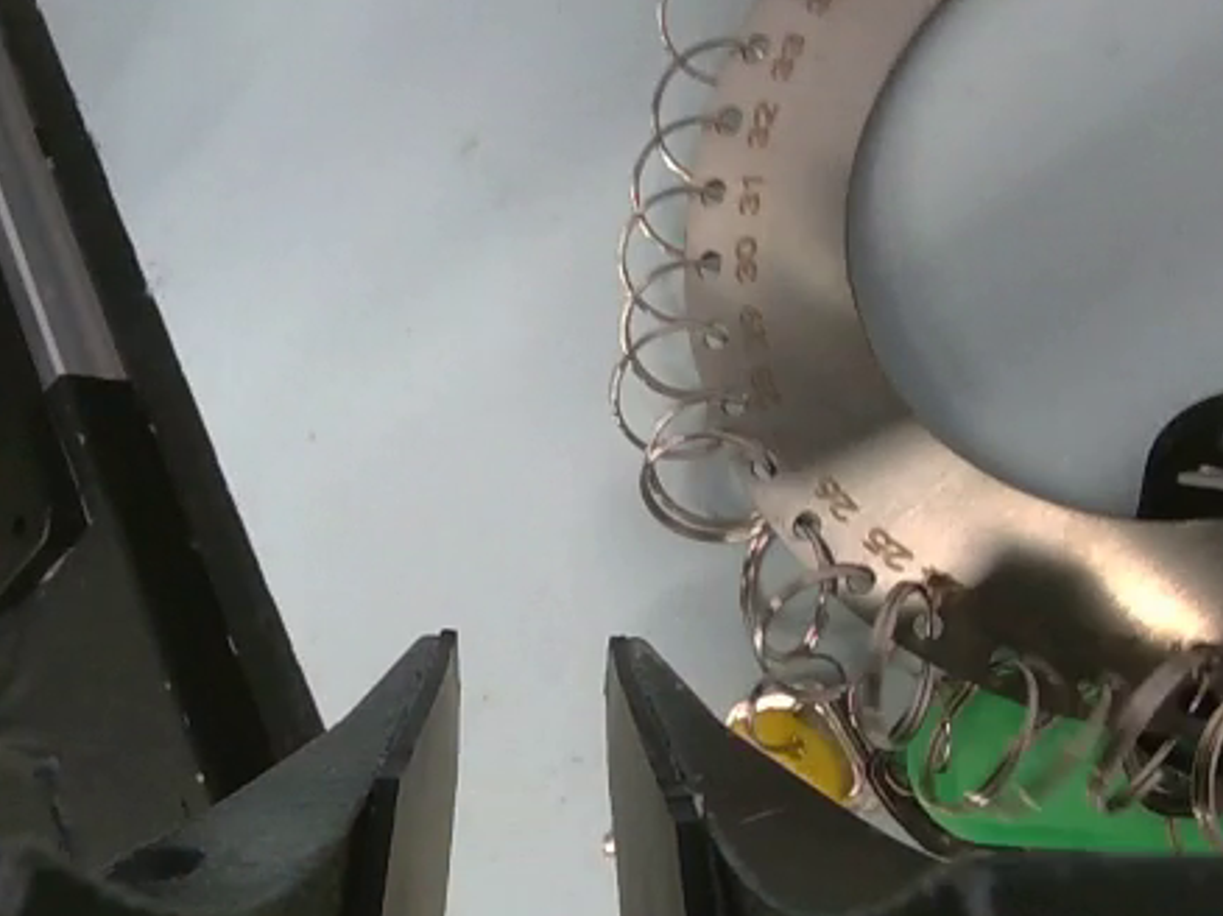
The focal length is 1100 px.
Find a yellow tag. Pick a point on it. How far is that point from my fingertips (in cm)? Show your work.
Where the fingertips would meet: pixel (531, 659), depth: about 14.9 cm
Yellow tag: pixel (786, 730), depth: about 17.4 cm
Ahead = object depth - fingertip depth = 17.4 - 14.9 = 2.5 cm
Right of the fingertips: about 4.0 cm
Down from the fingertips: about 1.4 cm
Distance = sqrt(ahead^2 + right^2 + down^2) = sqrt(2.5^2 + 4.0^2 + 1.4^2) = 4.9 cm
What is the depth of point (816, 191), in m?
0.177
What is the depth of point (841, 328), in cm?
17.4
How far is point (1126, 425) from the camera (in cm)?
15.3
